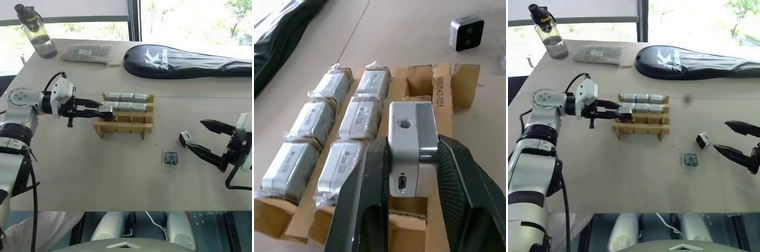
dist the point at <379, 134> to the divider tray at <442, 83>, in centimeters?
It comes to 8.1 cm.
The point at <461, 189> and the divider tray at <442, 83>: which one is nearer to the camera?
Closer: the point at <461, 189>
How far from the camera would you say the point at <379, 134> is, in centimeters?
17.0 cm.
How much distance separates the camera from the point at <316, 123>, in centimeters?
Approximately 17.7 cm.
